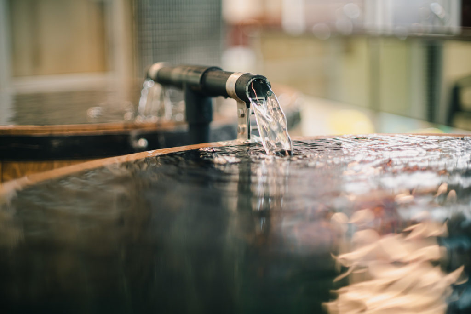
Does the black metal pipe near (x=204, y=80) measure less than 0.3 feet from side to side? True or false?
true
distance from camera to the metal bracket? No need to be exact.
The metal bracket sits about 6 feet away.
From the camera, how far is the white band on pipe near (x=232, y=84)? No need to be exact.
Roughly 5 feet from the viewpoint.
